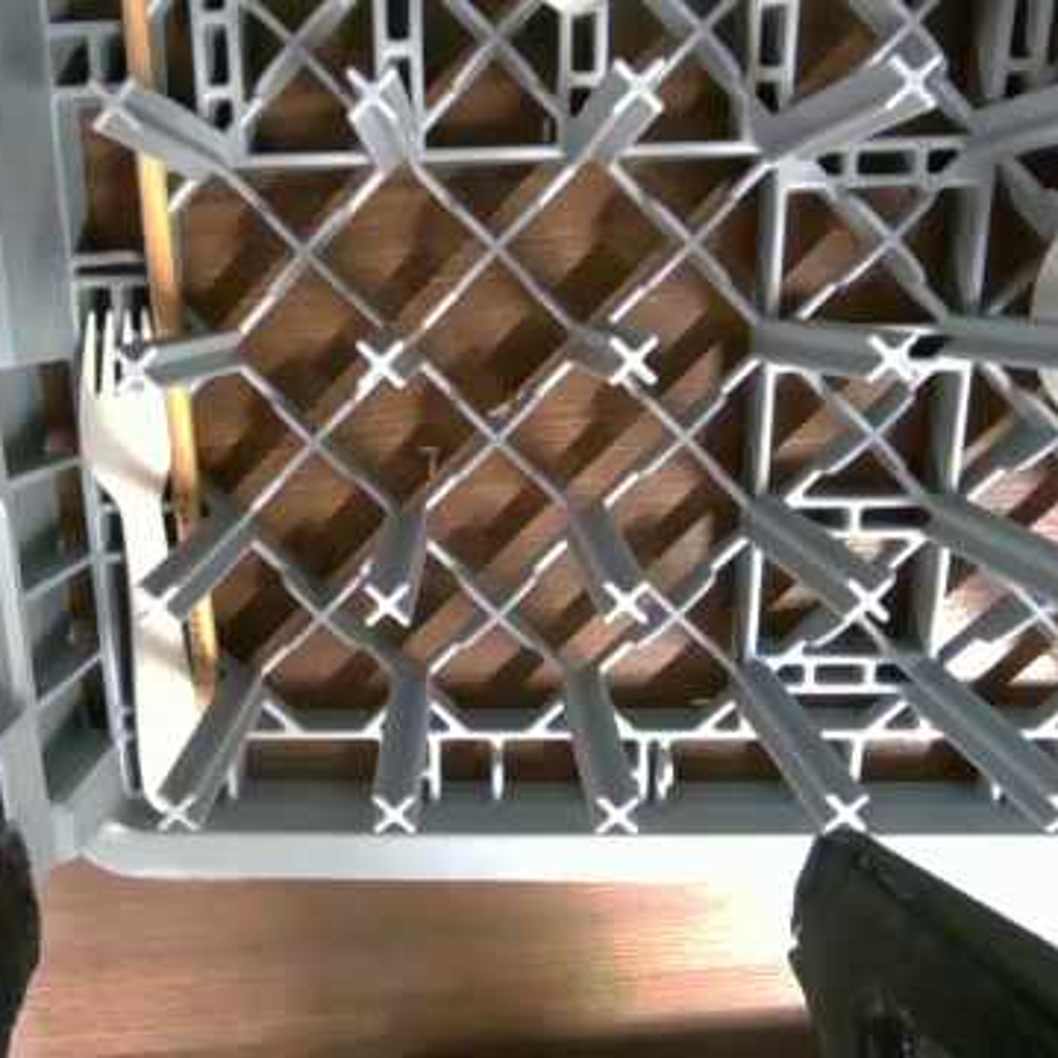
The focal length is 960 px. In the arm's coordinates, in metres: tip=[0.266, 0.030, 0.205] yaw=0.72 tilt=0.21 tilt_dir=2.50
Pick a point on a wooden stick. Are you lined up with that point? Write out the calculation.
Wooden stick: pixel (154, 192)
Where the gripper would land: (451, 493)
Gap right in the picture: about -0.083 m
Gap up in the picture: about 0.087 m
Picture right, in the arm's axes = (cos(yaw), sin(yaw)) = (cos(0.72), sin(0.72)) = (0.752, 0.659)
Picture up, in the arm's axes = (-sin(yaw), cos(yaw)) = (-0.659, 0.752)
Move = gap right * picture right + gap up * picture up = -0.083 * (0.752, 0.659) + 0.087 * (-0.659, 0.752) = (-0.120, 0.011) m
Goal = tip + move = (0.266, 0.030) + (-0.120, 0.011) = (0.146, 0.041) m
Distance to move = sqrt((-0.120)^2 + 0.011^2) = 0.121 m
Lined up (within 0.02 m)? 0.121 >= 0.02, so no
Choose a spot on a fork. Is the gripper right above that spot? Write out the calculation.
Fork: pixel (121, 415)
Where the gripper would land: (451, 493)
Gap right in the picture: about -0.095 m
Gap up in the picture: about 0.025 m
Picture right, in the arm's axes = (cos(yaw), sin(yaw)) = (cos(0.72), sin(0.72)) = (0.752, 0.659)
Picture up, in the arm's axes = (-sin(yaw), cos(yaw)) = (-0.659, 0.752)
Move = gap right * picture right + gap up * picture up = -0.095 * (0.752, 0.659) + 0.025 * (-0.659, 0.752) = (-0.088, -0.044) m
Goal = tip + move = (0.266, 0.030) + (-0.088, -0.044) = (0.178, -0.014) m
Distance to move = sqrt((-0.088)^2 + (-0.044)^2) = 0.098 m
Lined up (within 0.02 m)? 0.098 >= 0.02, so no
